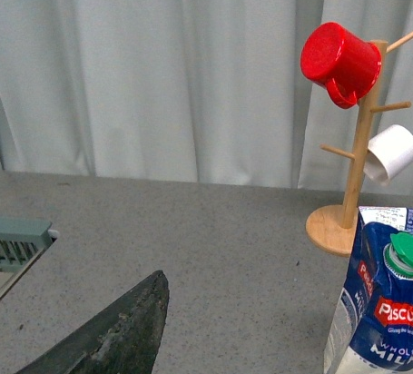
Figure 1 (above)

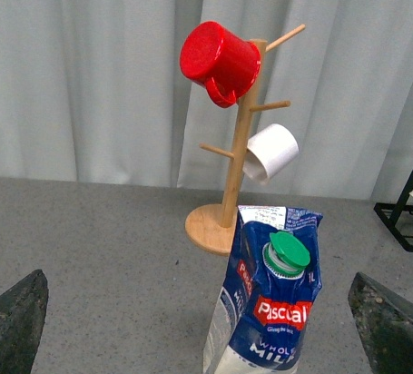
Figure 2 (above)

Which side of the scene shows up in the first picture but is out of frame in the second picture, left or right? left
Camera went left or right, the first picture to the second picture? right
